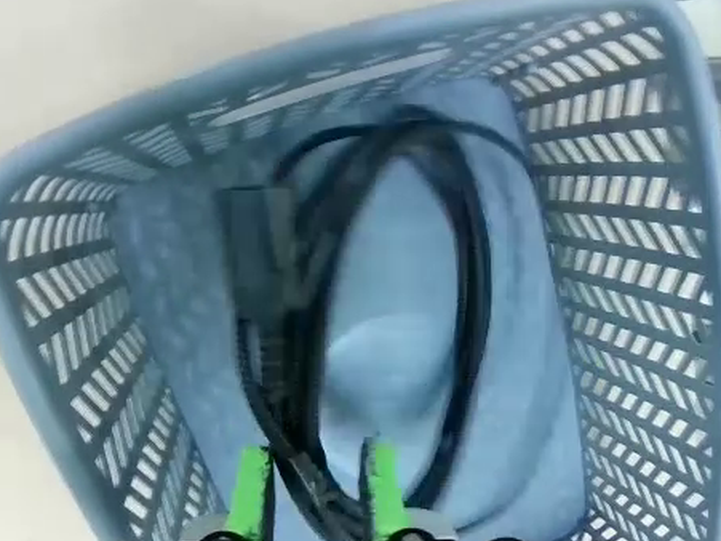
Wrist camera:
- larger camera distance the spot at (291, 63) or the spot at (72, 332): spot at (72, 332)
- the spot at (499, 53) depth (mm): 207
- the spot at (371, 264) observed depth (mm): 271
